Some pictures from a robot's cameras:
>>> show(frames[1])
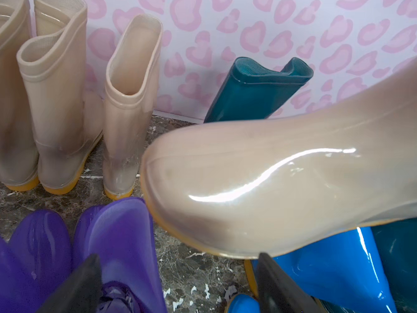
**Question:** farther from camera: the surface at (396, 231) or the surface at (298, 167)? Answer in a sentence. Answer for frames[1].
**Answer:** It would be the surface at (396, 231).

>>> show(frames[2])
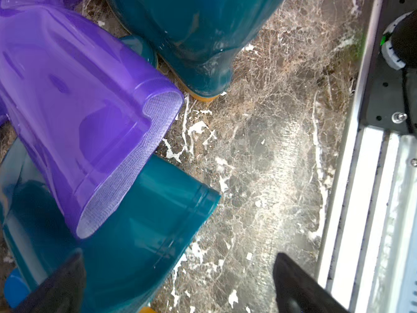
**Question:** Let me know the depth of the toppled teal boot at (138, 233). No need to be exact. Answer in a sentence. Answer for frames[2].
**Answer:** It's roughly 184 millimeters from the lens.

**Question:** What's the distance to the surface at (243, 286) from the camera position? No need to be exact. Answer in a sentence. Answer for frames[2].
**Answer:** The camera is 290 millimeters from the surface at (243, 286).

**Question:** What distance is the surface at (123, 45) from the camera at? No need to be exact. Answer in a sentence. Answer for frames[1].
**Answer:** It's 221 millimeters away.

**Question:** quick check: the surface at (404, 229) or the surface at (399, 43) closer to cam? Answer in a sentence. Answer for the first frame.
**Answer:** The surface at (404, 229) is the nearer one.

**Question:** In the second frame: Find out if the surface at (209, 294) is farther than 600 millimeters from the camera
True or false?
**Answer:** False

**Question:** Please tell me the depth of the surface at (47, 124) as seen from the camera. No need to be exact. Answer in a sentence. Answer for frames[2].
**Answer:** It's 150 millimeters away.

